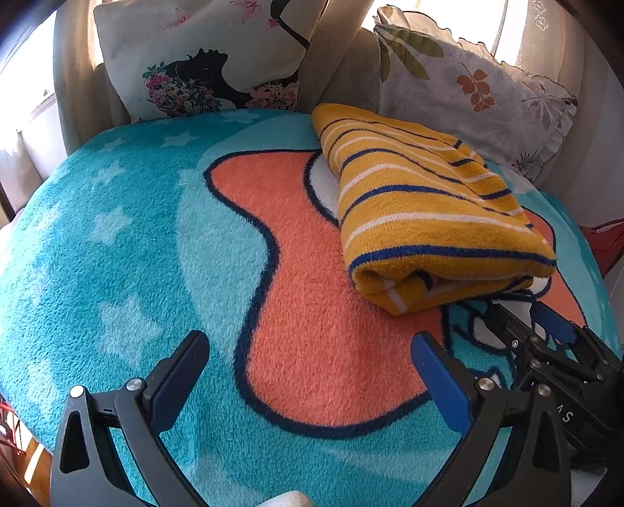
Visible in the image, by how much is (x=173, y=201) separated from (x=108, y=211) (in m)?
0.08

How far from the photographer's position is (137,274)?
0.14 meters

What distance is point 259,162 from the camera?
23.2 centimetres

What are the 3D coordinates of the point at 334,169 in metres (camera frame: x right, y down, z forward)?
(0.020, -0.075, 0.183)

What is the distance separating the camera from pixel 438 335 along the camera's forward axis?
13.9 cm

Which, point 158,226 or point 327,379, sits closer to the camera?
point 327,379

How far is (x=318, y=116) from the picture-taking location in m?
0.26

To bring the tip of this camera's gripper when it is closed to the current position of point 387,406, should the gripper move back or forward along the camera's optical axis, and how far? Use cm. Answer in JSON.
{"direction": "back", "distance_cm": 2.1}

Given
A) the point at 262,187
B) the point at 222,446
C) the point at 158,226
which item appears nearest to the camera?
the point at 222,446

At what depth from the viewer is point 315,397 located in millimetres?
110

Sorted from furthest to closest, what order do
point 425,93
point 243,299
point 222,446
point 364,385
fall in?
point 425,93 → point 243,299 → point 364,385 → point 222,446

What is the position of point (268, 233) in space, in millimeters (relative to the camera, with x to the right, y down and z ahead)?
(-31, -21, 175)

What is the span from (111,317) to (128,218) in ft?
0.32

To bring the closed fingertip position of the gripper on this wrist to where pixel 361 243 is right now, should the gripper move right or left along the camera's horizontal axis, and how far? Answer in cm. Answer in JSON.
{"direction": "right", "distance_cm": 2.6}

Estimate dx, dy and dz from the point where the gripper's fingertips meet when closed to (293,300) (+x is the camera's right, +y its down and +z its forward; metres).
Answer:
(-0.009, -0.012, 0.014)

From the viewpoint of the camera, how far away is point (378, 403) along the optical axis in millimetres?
110

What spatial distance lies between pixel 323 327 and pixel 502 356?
0.14 metres

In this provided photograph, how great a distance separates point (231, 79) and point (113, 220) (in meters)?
0.24

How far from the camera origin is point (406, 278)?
120 mm

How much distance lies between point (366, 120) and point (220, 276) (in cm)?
20.2

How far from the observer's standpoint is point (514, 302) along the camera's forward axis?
0.524 feet

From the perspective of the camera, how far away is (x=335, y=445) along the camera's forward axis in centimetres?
9.5

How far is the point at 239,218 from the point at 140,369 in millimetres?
132

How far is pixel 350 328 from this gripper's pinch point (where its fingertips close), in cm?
2.5

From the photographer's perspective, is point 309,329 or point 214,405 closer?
point 214,405

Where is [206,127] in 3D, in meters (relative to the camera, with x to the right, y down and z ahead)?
(-0.149, -0.196, 0.285)

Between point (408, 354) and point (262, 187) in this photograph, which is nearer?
point (408, 354)
